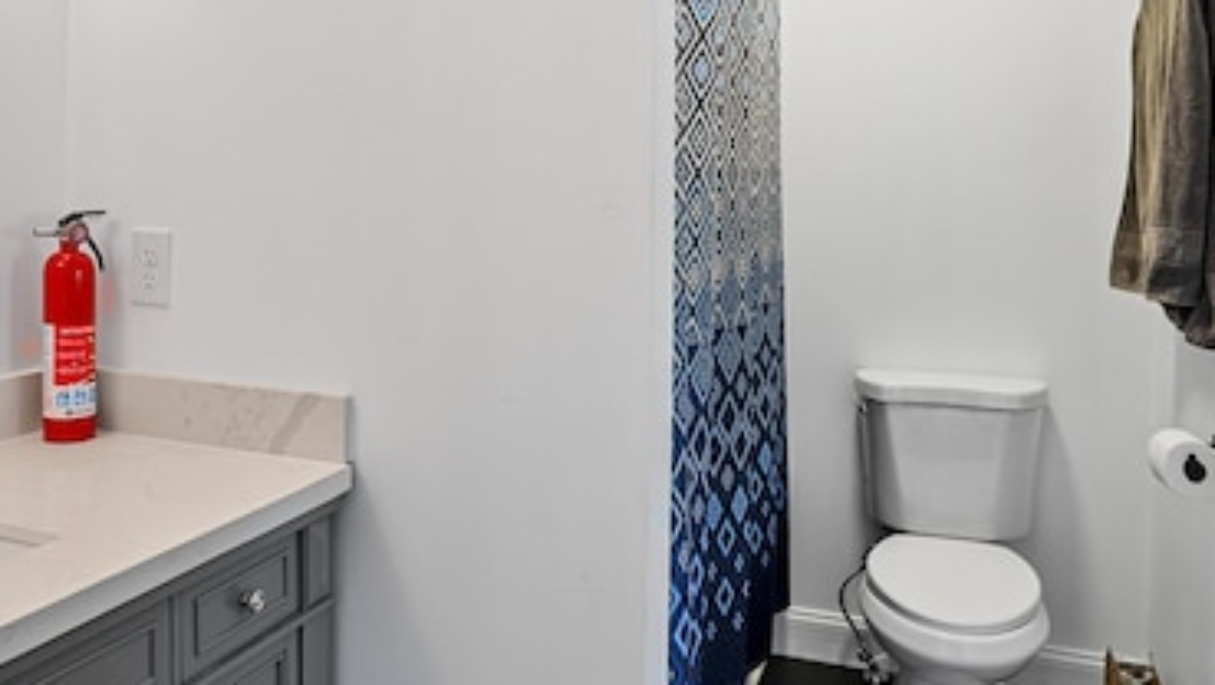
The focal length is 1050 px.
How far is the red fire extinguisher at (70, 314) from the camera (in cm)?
165.1
